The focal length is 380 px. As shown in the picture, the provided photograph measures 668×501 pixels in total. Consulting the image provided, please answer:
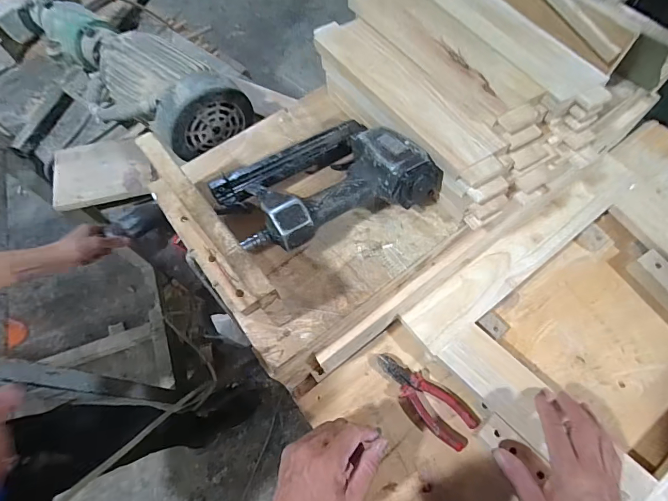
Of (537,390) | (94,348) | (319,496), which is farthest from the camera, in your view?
(94,348)

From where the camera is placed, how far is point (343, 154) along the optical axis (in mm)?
499

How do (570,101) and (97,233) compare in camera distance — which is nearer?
(570,101)

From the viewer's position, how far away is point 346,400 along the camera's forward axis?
524mm

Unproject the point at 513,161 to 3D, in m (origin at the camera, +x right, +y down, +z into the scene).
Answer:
(0.213, -0.105, 0.432)

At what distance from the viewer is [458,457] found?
0.482m

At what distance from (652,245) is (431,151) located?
41.5cm

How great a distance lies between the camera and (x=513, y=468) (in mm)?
405

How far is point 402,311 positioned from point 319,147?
0.253 meters

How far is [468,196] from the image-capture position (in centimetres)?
42.5

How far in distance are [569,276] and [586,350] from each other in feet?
0.370

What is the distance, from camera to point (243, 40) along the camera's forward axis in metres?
2.098

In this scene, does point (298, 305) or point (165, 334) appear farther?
point (165, 334)

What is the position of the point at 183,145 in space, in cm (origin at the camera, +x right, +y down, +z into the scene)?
(-27.4, -19.3, 71.8)

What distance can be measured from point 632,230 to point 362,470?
54.6 centimetres

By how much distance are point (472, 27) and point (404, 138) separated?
173 millimetres

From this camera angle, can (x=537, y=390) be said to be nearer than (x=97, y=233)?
Yes

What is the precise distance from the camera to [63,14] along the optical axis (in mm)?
818

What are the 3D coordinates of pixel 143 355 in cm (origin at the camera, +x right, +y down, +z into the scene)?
(-69.7, 39.1, 143.4)

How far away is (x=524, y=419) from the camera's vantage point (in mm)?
473

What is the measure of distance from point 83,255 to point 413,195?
0.586 metres

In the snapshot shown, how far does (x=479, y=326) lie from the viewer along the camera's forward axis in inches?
20.64

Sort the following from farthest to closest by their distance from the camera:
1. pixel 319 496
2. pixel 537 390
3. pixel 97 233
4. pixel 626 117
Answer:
pixel 97 233 > pixel 626 117 > pixel 537 390 > pixel 319 496
